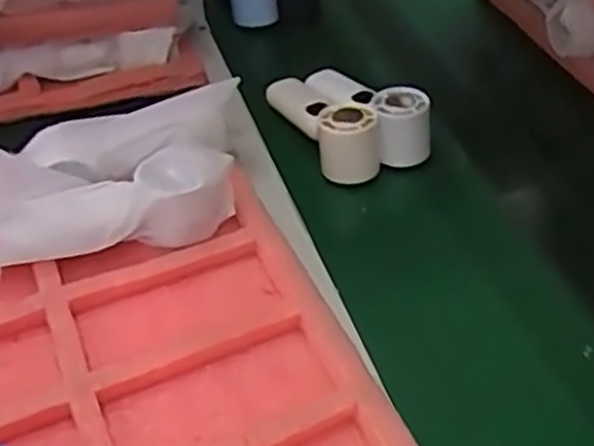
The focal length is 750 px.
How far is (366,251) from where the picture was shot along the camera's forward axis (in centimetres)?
67.1

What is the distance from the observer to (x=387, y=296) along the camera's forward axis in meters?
0.652

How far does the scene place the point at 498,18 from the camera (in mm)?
991

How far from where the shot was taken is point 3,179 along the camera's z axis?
1.819 ft

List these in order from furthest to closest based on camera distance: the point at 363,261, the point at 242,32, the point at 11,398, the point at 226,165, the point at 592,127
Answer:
1. the point at 242,32
2. the point at 592,127
3. the point at 363,261
4. the point at 226,165
5. the point at 11,398

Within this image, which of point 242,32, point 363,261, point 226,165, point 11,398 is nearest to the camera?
point 11,398

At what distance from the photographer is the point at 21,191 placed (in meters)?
0.558

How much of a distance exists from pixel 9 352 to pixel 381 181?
0.339 meters

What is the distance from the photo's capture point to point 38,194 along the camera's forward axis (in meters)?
0.563

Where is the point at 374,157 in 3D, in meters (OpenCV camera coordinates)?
(0.071, -0.059, 0.674)

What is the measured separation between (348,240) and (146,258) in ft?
0.608

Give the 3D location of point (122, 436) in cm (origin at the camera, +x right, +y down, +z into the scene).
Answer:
(-10.8, 13.3, 49.1)

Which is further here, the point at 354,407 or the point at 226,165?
the point at 226,165

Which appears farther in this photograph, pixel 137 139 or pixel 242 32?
pixel 242 32

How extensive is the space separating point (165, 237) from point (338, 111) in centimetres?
19.6

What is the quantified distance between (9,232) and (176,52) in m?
0.318

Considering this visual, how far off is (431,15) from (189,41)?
85.8 cm

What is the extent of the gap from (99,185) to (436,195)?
29.4 centimetres

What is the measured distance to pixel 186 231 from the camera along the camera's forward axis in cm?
59.1

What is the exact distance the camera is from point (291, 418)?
473mm

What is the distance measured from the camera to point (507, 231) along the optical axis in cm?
65.7

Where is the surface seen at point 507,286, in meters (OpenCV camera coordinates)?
(0.182, 0.055, 0.638)

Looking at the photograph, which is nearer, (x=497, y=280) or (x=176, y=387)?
(x=176, y=387)
